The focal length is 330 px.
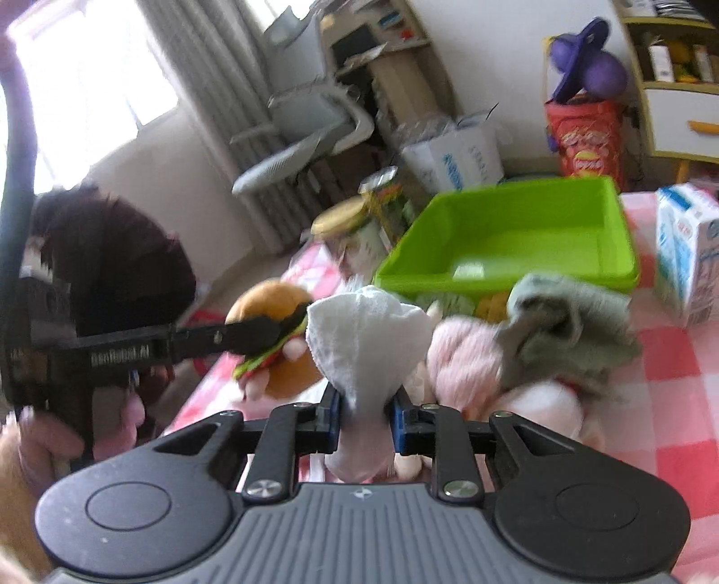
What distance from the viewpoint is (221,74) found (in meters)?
1.267

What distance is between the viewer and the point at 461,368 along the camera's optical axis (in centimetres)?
19.9

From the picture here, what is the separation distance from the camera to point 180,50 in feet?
3.597

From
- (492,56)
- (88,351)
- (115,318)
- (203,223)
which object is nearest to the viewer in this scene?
(88,351)

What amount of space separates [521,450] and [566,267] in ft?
1.053

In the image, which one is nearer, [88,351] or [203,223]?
[88,351]

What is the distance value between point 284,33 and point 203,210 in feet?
3.288

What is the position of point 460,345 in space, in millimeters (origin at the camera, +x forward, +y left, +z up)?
(226, -68, -24)

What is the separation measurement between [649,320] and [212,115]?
5.792 feet

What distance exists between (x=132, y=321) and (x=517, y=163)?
5.190 feet

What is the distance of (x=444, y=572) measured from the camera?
0.118 feet

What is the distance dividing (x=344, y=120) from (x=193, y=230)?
99.5cm

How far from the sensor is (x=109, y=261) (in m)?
0.813

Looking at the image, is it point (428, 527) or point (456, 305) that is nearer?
point (428, 527)

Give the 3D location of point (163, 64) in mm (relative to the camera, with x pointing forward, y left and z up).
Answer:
(1090, 988, 1226)

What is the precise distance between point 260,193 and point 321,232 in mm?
1332

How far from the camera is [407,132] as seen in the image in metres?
1.111

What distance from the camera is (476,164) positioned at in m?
1.043

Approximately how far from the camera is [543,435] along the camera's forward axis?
74 millimetres

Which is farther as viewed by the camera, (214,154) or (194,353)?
(214,154)

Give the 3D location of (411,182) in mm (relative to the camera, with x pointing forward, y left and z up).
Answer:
(1348, -210, 553)

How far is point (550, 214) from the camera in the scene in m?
0.368

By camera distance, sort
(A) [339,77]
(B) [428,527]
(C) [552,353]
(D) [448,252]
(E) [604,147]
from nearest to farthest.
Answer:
(B) [428,527]
(C) [552,353]
(D) [448,252]
(E) [604,147]
(A) [339,77]
